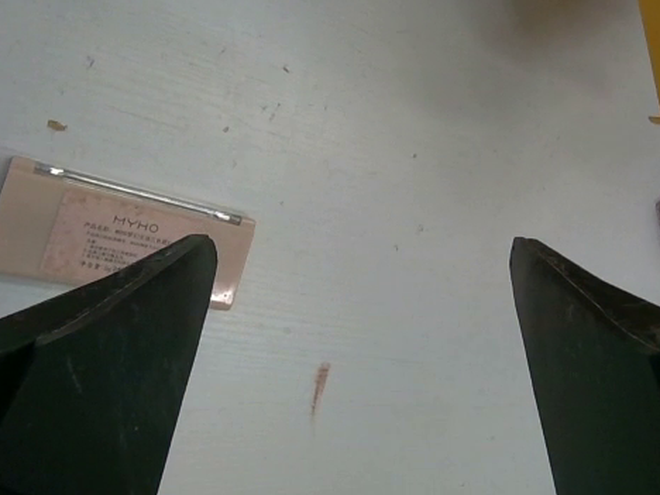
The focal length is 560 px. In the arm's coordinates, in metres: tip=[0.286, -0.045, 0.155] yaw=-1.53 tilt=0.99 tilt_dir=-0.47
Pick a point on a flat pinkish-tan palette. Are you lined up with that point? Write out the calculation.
Flat pinkish-tan palette: pixel (109, 226)
Spot straight below the gripper: (200, 206)
Error right in the picture ≈ -0.039 m
Error up in the picture ≈ -0.006 m
Picture right, in the arm's axes = (cos(yaw), sin(yaw)) = (cos(-1.53), sin(-1.53)) = (0.041, -0.999)
Picture up, in the arm's axes = (-sin(yaw), cos(yaw)) = (0.999, 0.041)
Move = error right * picture right + error up * picture up = -0.039 * (0.041, -0.999) + (-0.006) * (0.999, 0.041) = (-0.008, 0.039) m
New position = tip + move = (0.286, -0.045) + (-0.008, 0.039) = (0.278, -0.006) m
Length of the move = sqrt((-0.008)^2 + 0.039^2) = 0.040 m
Lined up (within 0.02 m)? 0.040 >= 0.02, so no
